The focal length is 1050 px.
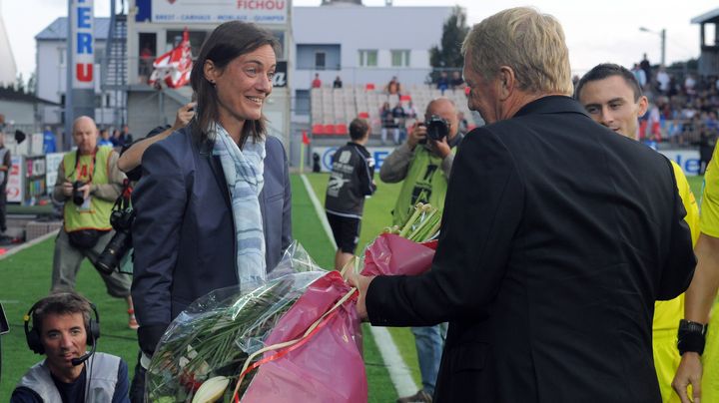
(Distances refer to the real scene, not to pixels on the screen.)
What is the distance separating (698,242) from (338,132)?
141 feet

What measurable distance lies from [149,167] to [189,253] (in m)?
0.33

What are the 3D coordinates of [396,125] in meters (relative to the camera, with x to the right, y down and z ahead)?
(1.60, -3.27, 45.03)

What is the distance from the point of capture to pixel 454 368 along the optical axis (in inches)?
106

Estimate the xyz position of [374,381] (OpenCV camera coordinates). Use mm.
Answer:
(105, 1220, 7117)

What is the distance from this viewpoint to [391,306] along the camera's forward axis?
2.74m

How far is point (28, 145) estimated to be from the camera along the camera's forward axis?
3117 cm

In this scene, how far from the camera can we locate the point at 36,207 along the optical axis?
22.5 metres

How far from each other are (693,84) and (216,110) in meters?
49.7

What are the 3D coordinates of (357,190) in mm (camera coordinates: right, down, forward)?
(-27, -124, 11344)

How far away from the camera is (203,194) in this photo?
3691mm

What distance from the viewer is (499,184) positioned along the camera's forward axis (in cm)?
254

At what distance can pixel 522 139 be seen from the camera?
2607mm

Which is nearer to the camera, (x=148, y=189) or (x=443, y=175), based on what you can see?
(x=148, y=189)

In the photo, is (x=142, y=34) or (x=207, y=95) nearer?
(x=207, y=95)

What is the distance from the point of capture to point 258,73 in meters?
3.84

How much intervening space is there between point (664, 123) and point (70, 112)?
2575 centimetres

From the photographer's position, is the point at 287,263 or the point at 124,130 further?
the point at 124,130

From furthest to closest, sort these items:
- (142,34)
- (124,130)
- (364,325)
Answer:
(142,34)
(124,130)
(364,325)

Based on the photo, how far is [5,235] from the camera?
55.8 feet

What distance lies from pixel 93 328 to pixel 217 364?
215 centimetres

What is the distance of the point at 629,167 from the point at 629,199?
0.32 ft

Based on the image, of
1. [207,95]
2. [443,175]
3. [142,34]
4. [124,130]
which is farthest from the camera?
[142,34]
